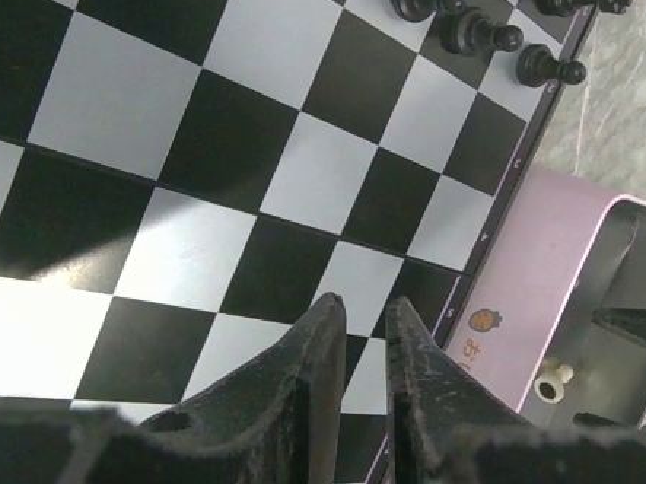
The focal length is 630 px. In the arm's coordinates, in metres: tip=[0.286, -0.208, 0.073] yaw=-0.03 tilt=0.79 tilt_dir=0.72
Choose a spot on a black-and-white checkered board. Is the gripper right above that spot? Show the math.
Black-and-white checkered board: at (127, 133)
Going straight down, the gripper lands at: (265, 236)
Gap right in the picture: about -0.035 m
Gap up in the picture: about 0.037 m
Picture right, in the arm's axes = (cos(yaw), sin(yaw)) = (cos(-0.03), sin(-0.03)) = (1.000, -0.030)
Picture up, in the arm's axes = (-sin(yaw), cos(yaw)) = (0.030, 1.000)
Move = gap right * picture right + gap up * picture up = -0.035 * (1.000, -0.030) + 0.037 * (0.030, 1.000) = (-0.034, 0.038) m
Target = tip + move = (0.286, -0.208) + (-0.034, 0.038) = (0.252, -0.170) m
Distance to move = sqrt((-0.034)^2 + 0.038^2) = 0.051 m
Lined up (within 0.02 m)? 0.051 >= 0.02, so no
